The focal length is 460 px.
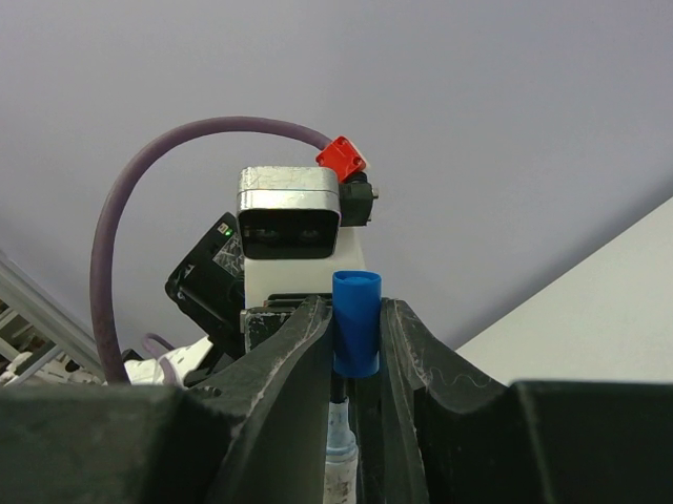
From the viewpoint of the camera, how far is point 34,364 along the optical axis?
0.849 meters

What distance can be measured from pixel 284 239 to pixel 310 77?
0.444 m

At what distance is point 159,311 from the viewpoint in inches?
26.33

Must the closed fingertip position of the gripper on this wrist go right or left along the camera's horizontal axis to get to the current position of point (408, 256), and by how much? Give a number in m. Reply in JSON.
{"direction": "right", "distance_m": 0.104}

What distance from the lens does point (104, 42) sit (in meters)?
0.549

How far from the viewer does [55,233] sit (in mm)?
618

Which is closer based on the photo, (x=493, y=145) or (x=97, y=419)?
(x=97, y=419)

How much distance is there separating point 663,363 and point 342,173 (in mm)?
487

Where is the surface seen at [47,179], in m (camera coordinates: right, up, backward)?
(-0.362, 0.092, -0.593)

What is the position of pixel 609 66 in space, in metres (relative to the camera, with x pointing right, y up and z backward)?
(0.390, 0.265, -0.622)

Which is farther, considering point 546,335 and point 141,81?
point 546,335

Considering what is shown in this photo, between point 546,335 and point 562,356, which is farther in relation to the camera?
point 546,335

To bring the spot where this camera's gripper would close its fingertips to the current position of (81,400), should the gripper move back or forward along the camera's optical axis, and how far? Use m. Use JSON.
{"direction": "back", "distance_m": 0.116}

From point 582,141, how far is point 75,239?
0.728m

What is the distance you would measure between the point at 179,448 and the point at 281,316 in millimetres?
162

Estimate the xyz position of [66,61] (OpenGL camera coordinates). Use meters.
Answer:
(-0.316, 0.224, -0.551)

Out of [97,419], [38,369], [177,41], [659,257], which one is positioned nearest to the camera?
[97,419]

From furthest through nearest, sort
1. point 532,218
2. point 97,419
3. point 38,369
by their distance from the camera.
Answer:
1. point 38,369
2. point 532,218
3. point 97,419

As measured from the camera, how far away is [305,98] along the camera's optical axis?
595mm

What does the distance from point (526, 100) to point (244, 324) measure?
22.96 inches

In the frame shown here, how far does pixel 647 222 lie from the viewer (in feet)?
2.208

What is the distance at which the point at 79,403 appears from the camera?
0.033 metres

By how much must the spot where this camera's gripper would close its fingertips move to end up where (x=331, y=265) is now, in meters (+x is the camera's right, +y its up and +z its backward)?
(-0.009, 0.012, -0.068)

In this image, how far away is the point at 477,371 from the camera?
8.4 cm

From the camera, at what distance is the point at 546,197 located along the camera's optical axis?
0.680 m

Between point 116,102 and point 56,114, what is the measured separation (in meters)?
0.072

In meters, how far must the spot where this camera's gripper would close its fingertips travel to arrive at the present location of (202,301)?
0.157
